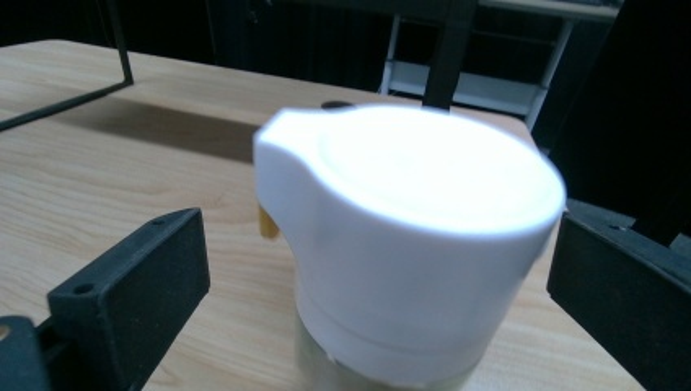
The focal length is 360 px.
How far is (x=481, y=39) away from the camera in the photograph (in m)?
1.381

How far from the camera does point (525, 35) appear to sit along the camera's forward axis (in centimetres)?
136.4

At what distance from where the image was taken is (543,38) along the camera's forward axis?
1.363 metres

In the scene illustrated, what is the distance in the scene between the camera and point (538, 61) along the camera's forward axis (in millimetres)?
1422
